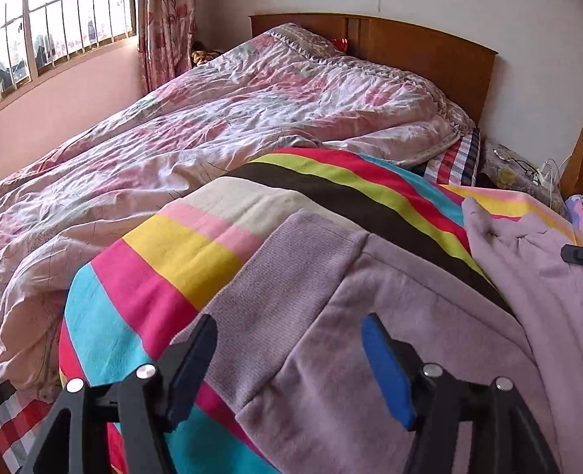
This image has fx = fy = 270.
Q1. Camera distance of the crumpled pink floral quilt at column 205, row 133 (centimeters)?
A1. 70.3

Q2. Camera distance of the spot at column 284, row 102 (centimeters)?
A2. 94.5

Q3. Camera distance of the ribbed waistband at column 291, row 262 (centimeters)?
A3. 17.8

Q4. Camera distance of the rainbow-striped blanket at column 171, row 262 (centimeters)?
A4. 18.5

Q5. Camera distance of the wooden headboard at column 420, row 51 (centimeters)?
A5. 100.2

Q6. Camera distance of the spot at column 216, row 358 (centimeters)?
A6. 13.8

